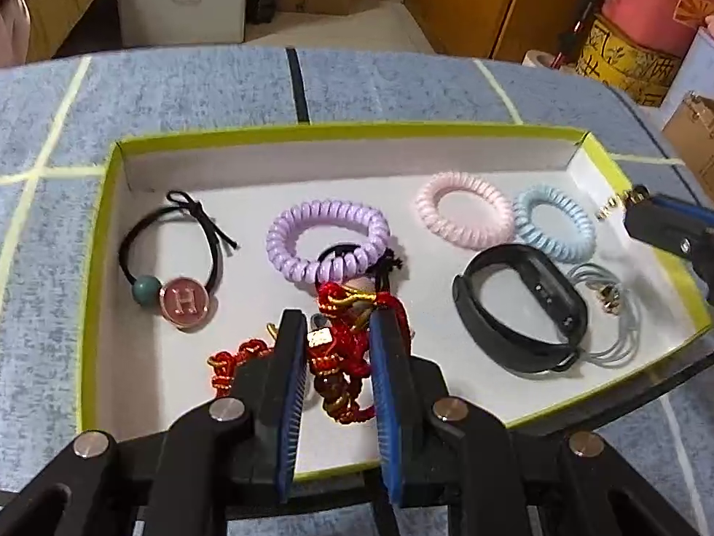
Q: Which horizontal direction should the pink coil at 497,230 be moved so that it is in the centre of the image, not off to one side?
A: left
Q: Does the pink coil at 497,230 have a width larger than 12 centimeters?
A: nope
